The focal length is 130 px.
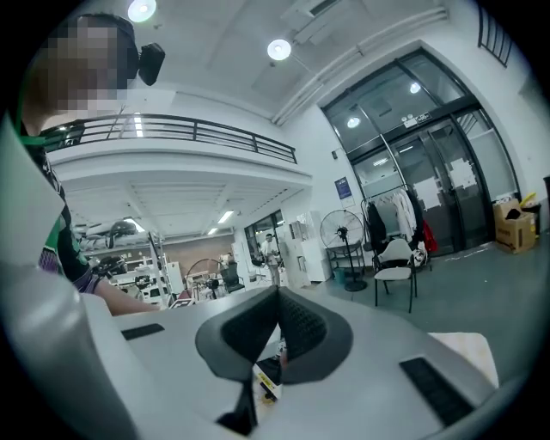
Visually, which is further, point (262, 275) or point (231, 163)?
point (262, 275)

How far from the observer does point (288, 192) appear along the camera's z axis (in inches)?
160.26

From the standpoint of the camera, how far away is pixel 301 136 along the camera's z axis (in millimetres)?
3559

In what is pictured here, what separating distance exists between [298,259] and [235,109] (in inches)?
182.69

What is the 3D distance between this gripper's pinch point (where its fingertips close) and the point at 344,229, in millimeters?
2441

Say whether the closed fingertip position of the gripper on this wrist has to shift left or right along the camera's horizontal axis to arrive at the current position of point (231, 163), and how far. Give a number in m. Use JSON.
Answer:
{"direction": "left", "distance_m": 0.807}

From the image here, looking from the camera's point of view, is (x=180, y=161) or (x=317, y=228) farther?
(x=317, y=228)

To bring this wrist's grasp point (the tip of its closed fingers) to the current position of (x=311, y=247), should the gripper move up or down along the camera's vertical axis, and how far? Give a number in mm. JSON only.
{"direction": "down", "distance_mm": 599}

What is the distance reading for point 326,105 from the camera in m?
3.087

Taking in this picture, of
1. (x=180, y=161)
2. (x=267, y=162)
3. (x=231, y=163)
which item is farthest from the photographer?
(x=267, y=162)

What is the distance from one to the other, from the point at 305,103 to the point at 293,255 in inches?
188.45

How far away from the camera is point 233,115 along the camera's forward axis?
2798 mm

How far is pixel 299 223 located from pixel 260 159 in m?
1.878

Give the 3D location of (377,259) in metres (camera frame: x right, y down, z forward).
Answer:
(1.461, 0.577, 1.594)

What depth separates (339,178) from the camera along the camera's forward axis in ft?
9.525

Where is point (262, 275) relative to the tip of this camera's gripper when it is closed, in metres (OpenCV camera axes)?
(-0.707, 2.392, 5.403)

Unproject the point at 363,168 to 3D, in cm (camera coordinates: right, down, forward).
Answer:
(211.0, -128.6, 273.6)

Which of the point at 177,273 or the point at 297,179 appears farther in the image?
the point at 177,273

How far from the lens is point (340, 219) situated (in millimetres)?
2355

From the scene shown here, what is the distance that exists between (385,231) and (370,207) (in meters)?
0.692

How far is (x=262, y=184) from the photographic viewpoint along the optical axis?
2701 mm

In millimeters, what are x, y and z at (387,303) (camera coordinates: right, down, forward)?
(1545, 1182, 1324)

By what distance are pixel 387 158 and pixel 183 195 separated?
4.844 metres

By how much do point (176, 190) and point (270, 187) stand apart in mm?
2403

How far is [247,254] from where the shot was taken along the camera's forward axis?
6.052m

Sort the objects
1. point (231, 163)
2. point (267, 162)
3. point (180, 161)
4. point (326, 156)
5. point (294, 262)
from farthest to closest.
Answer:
point (294, 262) → point (326, 156) → point (267, 162) → point (231, 163) → point (180, 161)

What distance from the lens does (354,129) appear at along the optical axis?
8.933 feet
